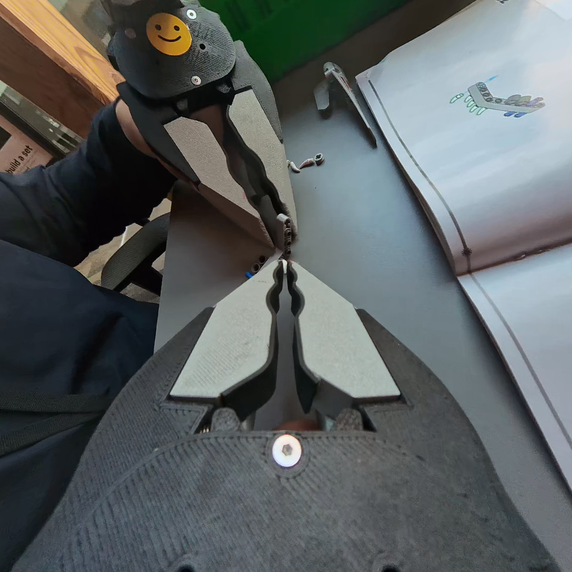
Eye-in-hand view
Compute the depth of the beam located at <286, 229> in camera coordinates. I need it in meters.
about 0.169 meters
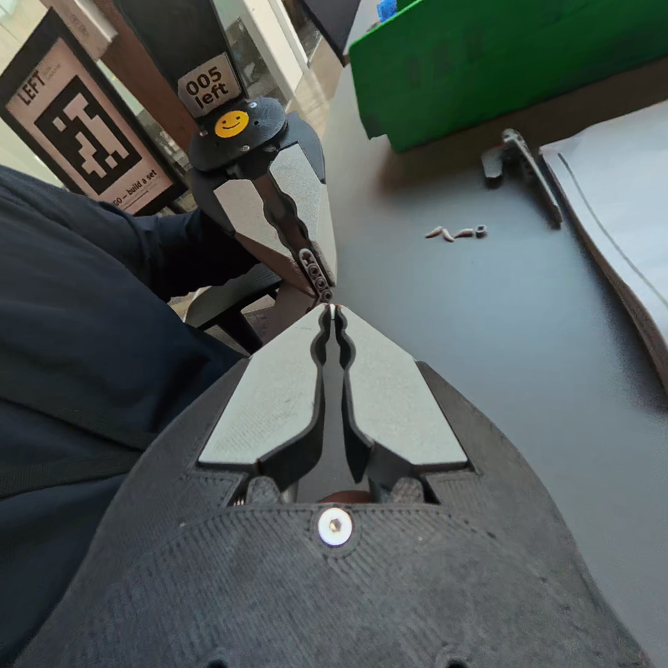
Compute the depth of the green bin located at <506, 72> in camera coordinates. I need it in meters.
about 0.222 meters
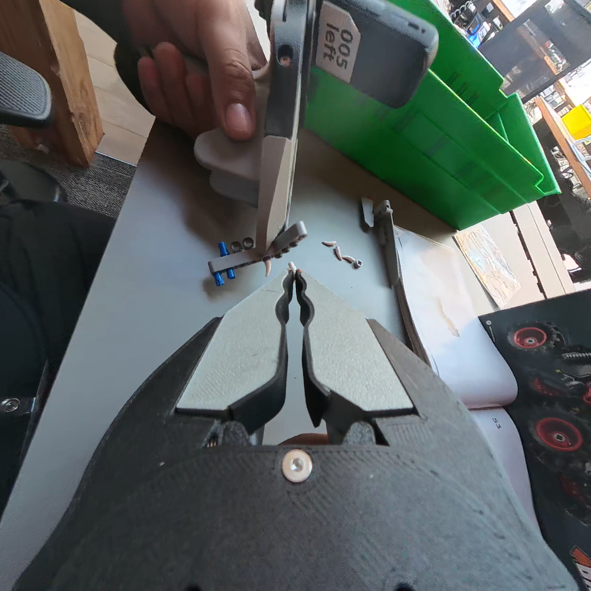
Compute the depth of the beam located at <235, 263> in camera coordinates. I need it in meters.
about 0.153 meters
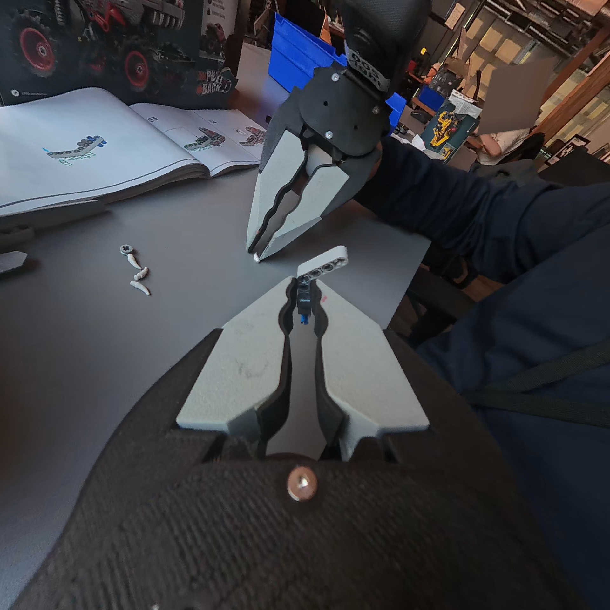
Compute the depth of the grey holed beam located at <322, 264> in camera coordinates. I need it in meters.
about 0.132 meters
